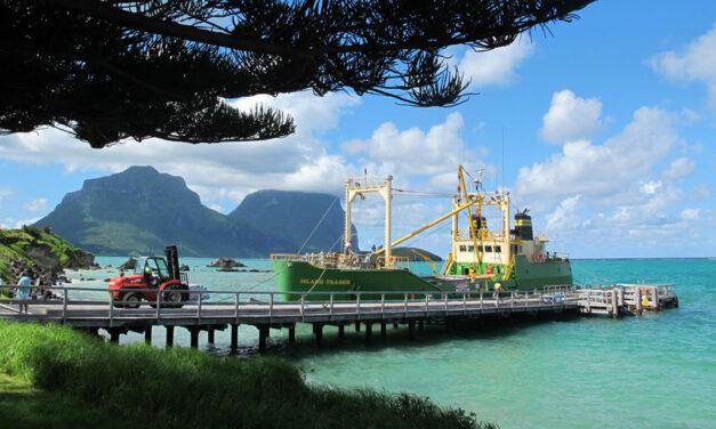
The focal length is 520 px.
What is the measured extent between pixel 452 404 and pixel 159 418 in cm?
809

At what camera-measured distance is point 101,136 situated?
755 cm

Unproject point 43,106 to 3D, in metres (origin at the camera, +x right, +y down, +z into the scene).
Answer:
(-4.02, -1.38, 6.67)

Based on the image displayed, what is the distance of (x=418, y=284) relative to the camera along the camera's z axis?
2653 cm

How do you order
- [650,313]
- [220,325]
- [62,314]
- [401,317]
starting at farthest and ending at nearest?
[650,313]
[401,317]
[220,325]
[62,314]

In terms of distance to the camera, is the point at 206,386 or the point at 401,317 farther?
the point at 401,317

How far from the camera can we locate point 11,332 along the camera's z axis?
959 cm

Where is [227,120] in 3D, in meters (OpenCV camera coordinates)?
(-1.85, -1.34, 7.41)

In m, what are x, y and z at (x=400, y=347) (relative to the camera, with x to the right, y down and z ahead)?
(1.69, 5.31, 20.81)

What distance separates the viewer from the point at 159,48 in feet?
20.8

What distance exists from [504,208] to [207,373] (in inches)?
1111

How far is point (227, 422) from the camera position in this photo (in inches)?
260

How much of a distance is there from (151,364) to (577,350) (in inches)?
675

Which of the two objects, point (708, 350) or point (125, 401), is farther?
point (708, 350)

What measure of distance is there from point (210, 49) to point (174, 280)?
39.1ft

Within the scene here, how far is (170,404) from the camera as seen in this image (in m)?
7.06

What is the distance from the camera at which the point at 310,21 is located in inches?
221

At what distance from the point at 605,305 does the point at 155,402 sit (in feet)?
96.5

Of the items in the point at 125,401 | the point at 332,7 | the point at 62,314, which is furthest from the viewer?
the point at 62,314

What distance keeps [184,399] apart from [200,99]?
4157 mm

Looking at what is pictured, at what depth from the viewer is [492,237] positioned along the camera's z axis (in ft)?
113

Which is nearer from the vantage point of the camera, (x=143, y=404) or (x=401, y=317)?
(x=143, y=404)

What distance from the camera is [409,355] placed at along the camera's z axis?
19188mm
